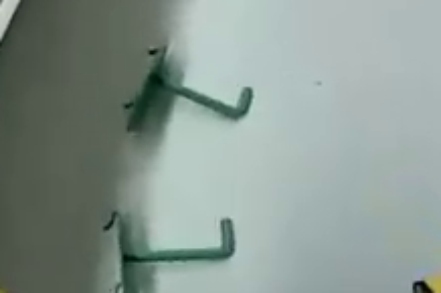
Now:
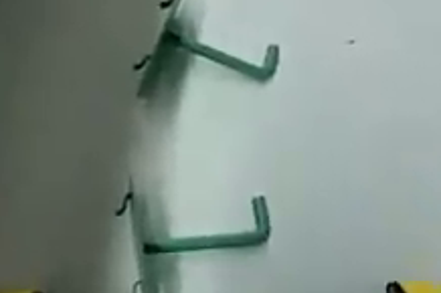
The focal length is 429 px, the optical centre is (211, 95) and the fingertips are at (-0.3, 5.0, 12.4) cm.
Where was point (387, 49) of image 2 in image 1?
[354, 88]
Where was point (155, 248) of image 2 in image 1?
[134, 258]
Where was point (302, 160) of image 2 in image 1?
[267, 187]
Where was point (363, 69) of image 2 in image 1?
[329, 106]
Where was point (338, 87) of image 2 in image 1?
[305, 124]
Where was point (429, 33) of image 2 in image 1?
[398, 72]
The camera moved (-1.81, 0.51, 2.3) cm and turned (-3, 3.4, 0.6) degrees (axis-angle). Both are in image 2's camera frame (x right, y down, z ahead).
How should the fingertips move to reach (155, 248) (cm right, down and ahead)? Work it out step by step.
Same point in image 1: (134, 258)
Lens distortion: large, but it mostly cancels out here
With the camera's turn undone = (134, 258) rotated by (3, -3.4, -0.6) degrees = (111, 236)
Disparity in x = 111 - 155 = -44 px
Pixels from centre = 111 - 211 = -100 px
Depth = (focal length * move right - pixels from centre * move ahead) / disparity = (429 * (-1.81) - (-100) * 2.3) / (-44) = (-776.49 - (-230)) / (-44) = -546.49 / (-44) = 12.4 cm
Right of the camera: about -1.7 cm
Down from the camera: about 4.7 cm
From the fingertips = (right, down, depth) - fingertips = (-1.7, 4.7, 12.4) - (-0.3, 5.0, 12.4) = (-1.4, -0.3, 0.0) cm
If I closed now, would that point be between the fingertips? yes
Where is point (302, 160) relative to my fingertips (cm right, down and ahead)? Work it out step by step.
Same point in image 1: (267, 187)
Lens distortion: small
With the camera's turn undone = (267, 187) rotated by (3, -3.4, -0.6) degrees = (242, 163)
Disparity in x = 242 - 302 = -60 px
Pixels from centre = 242 - 211 = 31 px
Depth = (focal length * move right - pixels from centre * move ahead) / disparity = (429 * (-1.81) - 31 * 2.3) / (-60) = (-776.49 - 71.3) / (-60) = -847.79 / (-60) = 14.1 cm
Right of the camera = (x - centre x) * depth / focal length = (302 - 211) * 14.1 / 429 = 3.0 cm
Down from the camera = (y - centre y) * depth / focal length = (160 - 95) * 14.1 / 429 = 2.1 cm
From the fingertips = (right, down, depth) - fingertips = (3.0, 2.1, 14.1) - (-0.3, 5.0, 12.4) = (3.3, -2.9, 1.7) cm
If I closed now, would that point be between the fingertips? no
